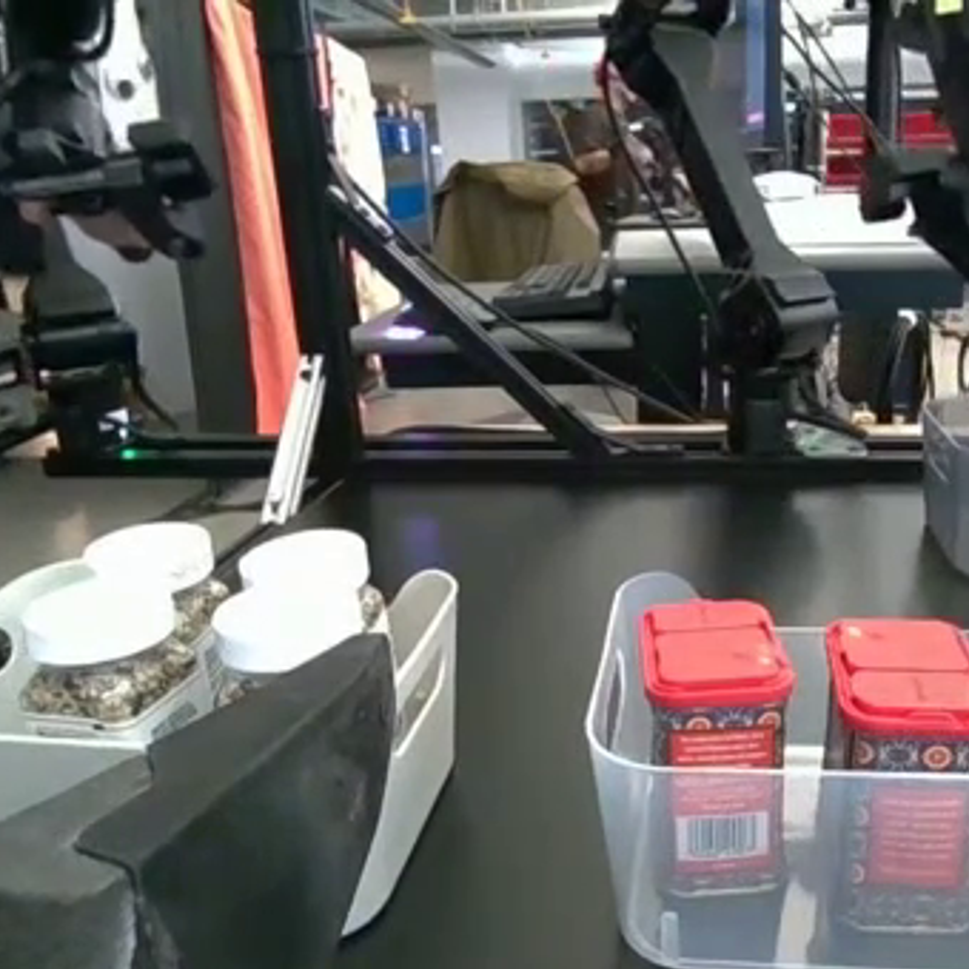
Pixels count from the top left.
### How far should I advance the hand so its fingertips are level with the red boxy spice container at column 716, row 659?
around 16.2 cm

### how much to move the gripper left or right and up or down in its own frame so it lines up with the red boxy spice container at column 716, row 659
right: 2.2 cm / down: 8.9 cm

